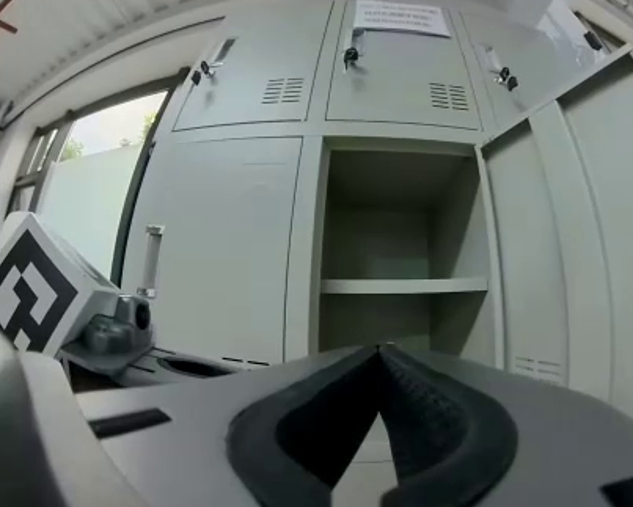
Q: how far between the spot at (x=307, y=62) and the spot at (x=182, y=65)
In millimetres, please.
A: 1739 mm.
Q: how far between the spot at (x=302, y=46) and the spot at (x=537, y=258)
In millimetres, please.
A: 559 mm.
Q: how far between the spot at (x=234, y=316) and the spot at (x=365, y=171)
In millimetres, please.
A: 351 mm.
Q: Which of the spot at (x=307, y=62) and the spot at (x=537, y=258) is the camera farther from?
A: The spot at (x=307, y=62).
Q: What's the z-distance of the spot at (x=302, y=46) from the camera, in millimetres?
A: 388 mm.
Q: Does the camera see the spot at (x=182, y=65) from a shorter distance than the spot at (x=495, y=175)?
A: Nope.
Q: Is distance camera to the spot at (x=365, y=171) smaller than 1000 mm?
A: Yep.
